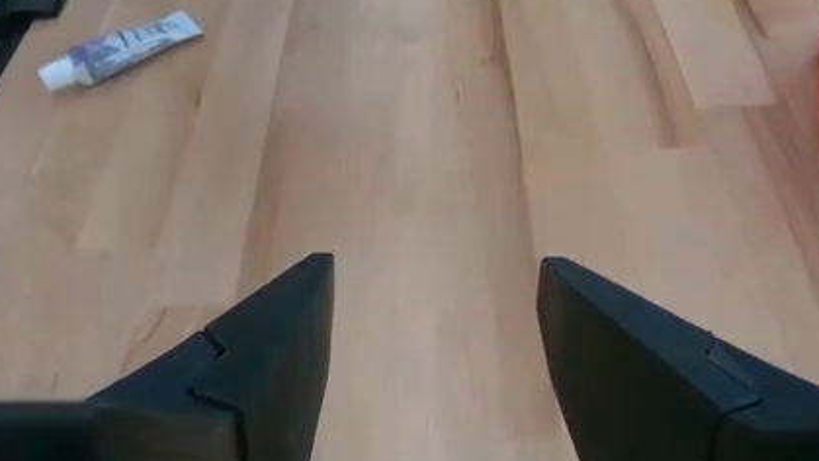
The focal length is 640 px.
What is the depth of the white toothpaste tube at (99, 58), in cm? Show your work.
True span ≈ 9.9 cm
Endpoints: (43, 80), (195, 23)
Span in the image = √((195 − 43)² + (80 − 23)²) = 162 px
Depth = focal length × true span ÷ span in the image = 640 × 9.9 ÷ 162 = 39.1 cm
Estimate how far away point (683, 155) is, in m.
0.31
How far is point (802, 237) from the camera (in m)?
0.28
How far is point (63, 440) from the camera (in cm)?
3.4
